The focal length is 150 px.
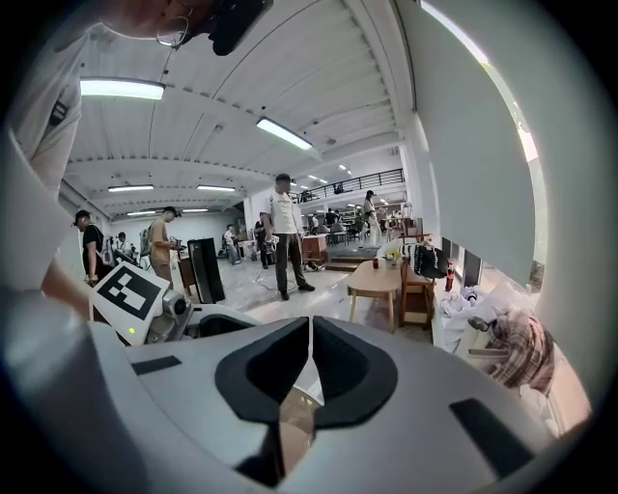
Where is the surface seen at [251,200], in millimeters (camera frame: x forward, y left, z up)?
(4821, 2124, 1556)

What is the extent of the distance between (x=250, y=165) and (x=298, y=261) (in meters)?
3.09

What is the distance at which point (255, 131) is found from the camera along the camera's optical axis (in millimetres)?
2183

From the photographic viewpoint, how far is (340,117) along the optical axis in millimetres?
2054

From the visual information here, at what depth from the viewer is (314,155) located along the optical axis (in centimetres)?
314.4

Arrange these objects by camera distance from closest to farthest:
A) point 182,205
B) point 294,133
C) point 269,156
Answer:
point 294,133, point 269,156, point 182,205

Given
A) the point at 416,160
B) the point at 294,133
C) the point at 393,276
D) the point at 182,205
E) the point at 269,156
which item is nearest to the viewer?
the point at 393,276

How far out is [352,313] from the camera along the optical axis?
1.32 m

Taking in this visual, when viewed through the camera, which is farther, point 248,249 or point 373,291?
point 248,249

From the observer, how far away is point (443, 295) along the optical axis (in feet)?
2.82

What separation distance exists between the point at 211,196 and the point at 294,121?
451.8 cm

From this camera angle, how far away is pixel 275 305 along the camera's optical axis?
191.6 cm

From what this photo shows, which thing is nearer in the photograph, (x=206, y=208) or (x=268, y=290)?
(x=268, y=290)

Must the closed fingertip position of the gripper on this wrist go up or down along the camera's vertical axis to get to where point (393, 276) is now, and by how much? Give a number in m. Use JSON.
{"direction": "down", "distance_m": 0.264}

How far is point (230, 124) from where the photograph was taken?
1839 mm

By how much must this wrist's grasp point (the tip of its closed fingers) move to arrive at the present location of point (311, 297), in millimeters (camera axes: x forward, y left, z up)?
(1960, -3, -735)

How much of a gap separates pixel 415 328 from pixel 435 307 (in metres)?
0.39

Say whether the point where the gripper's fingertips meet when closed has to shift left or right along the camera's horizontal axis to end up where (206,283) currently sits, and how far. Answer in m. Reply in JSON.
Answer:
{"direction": "left", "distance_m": 1.567}

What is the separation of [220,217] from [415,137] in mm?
6188

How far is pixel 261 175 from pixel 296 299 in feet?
12.73

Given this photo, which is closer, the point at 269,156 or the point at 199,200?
the point at 269,156

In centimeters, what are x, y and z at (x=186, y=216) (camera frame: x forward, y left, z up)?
(453.7, 478.2, 105.7)

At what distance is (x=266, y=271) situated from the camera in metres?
3.70

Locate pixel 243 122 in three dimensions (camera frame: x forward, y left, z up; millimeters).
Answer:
(1826, 1100, 1984)

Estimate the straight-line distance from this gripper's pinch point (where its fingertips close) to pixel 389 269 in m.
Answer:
1.68

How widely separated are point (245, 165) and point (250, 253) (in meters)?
3.10

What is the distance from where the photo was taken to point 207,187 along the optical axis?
11.665 feet
